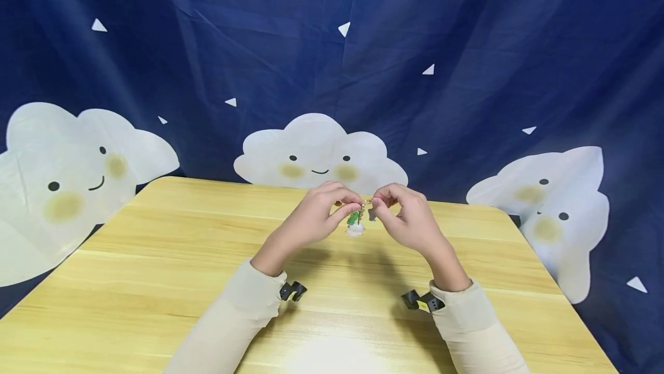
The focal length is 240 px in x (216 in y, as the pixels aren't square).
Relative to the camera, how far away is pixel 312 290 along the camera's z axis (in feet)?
1.532

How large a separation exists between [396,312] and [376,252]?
138 millimetres

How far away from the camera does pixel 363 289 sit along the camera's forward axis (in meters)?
0.472

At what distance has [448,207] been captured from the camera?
2.266 feet

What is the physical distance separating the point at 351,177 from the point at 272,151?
215 mm

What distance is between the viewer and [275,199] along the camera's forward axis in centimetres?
65.7

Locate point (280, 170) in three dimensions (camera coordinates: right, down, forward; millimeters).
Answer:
(-142, -47, 638)

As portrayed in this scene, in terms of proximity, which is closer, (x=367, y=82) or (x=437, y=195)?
(x=367, y=82)

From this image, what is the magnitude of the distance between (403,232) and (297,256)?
27.4 cm

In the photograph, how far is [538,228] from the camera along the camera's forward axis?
22.95 inches

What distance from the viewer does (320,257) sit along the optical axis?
53.0 cm

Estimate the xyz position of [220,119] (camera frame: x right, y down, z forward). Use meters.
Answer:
(-0.255, -0.167, 0.541)

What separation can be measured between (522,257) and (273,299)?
1.863 feet

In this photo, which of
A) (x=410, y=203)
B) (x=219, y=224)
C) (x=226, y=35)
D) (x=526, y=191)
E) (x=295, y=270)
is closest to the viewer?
(x=410, y=203)

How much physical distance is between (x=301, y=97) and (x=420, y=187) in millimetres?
406

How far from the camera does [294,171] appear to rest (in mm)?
639

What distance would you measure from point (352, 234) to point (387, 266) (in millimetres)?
129

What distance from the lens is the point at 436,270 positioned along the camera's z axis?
1.134 ft

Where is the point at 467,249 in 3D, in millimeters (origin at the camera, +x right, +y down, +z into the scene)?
(315, 165, 576)

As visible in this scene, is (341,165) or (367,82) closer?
(367,82)

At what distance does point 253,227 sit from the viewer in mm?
573

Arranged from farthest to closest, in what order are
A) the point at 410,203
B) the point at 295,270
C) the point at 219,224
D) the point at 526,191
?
the point at 526,191
the point at 219,224
the point at 295,270
the point at 410,203

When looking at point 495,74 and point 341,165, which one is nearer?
point 495,74
